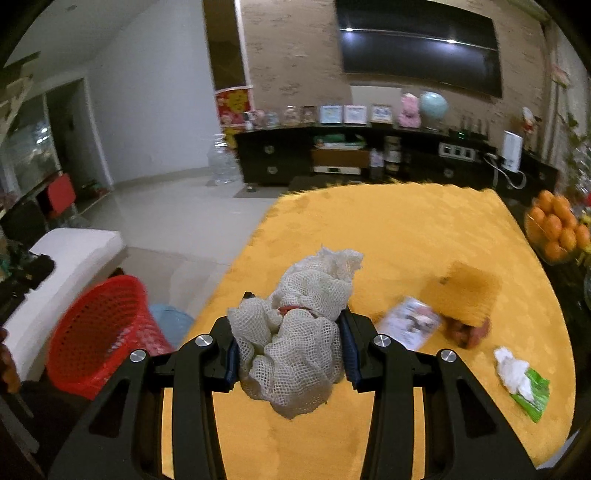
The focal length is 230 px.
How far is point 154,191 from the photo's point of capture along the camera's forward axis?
6.829ft

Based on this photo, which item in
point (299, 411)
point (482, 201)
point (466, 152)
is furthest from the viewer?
point (466, 152)

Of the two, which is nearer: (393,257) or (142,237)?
(393,257)

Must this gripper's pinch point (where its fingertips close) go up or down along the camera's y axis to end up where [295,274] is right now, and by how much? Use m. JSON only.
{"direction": "up", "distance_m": 0.022}

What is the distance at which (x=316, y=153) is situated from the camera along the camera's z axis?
1.335 m

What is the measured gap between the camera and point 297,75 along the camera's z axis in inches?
53.83

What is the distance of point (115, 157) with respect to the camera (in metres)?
2.338

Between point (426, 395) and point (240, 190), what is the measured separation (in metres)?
1.705

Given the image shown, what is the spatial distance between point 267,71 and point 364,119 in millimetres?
900

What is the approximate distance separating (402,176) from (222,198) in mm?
1257

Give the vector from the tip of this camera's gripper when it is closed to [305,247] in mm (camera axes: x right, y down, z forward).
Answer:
(18, -29, 250)

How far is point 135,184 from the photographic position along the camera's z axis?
252.5 cm

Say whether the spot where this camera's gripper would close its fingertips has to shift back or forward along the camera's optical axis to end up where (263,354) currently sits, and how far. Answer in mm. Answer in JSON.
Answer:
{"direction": "back", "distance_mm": 46}

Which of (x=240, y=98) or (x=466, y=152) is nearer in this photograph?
(x=466, y=152)

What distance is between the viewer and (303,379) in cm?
7.3

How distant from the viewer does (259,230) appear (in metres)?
0.435

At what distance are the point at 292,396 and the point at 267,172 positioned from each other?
4.901 ft

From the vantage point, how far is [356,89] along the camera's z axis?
4.302 feet

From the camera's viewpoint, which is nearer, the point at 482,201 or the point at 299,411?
the point at 299,411

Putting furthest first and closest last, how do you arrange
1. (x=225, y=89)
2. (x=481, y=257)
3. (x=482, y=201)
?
(x=225, y=89)
(x=482, y=201)
(x=481, y=257)

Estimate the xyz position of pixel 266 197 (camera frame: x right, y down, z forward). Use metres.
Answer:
(-0.183, -0.303, 1.487)

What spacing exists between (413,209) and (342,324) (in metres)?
0.439

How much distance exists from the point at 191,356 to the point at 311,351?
0.145ft

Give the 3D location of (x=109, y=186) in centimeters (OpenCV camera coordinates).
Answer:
(-294.6, -90.9, 267.7)

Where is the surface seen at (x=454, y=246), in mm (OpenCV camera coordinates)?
(287, 5, 336)

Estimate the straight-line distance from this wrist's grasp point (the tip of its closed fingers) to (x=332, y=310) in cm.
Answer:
3.7

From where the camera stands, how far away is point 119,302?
279 mm
